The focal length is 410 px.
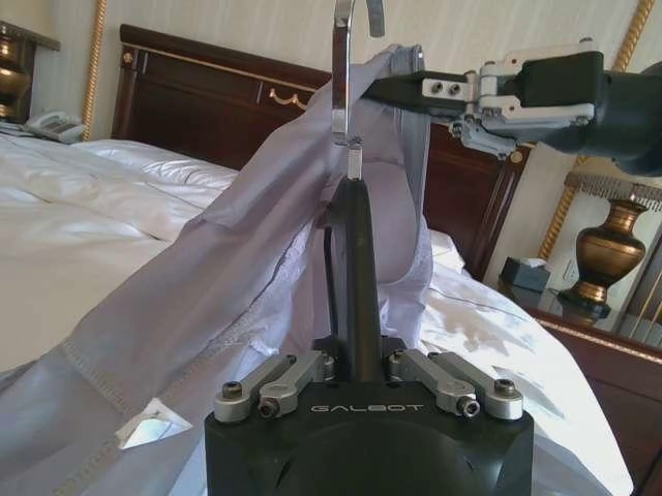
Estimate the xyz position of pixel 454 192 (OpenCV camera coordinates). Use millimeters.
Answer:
(519, -257, 1730)

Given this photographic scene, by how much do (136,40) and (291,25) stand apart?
29.88 inches

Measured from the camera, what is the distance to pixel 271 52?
1.847m

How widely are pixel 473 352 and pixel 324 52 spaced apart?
5.100ft

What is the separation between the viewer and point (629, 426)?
1269mm

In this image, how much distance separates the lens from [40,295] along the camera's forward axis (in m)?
0.510

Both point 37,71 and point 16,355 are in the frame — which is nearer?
point 16,355

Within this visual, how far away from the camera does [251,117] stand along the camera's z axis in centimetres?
187.2

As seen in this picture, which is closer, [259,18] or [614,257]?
[614,257]

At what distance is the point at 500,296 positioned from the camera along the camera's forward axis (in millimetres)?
975

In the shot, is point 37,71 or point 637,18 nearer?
point 637,18

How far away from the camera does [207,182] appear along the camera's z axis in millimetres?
1558

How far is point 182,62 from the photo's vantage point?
1903 mm

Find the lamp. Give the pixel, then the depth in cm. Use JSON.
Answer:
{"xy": [606, 243], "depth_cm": 139.2}

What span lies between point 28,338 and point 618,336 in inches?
57.60

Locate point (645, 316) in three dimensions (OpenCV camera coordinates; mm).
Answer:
(1220, 248, 1572)

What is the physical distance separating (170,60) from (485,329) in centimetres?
188.8

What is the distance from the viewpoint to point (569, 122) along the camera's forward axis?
0.676ft
